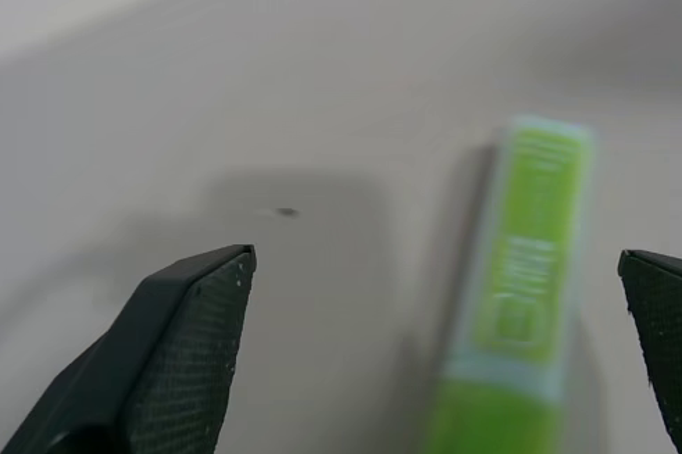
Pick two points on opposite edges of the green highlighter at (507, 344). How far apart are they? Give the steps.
Real span ~ 2.4 cm
Endpoints: (454, 337), (567, 352)
Span in the image = sqrt((567 - 454)**2 + (352 - 337)**2) = 114 px
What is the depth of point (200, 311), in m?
0.076
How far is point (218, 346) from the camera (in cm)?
8.4
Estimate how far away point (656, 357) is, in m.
0.090
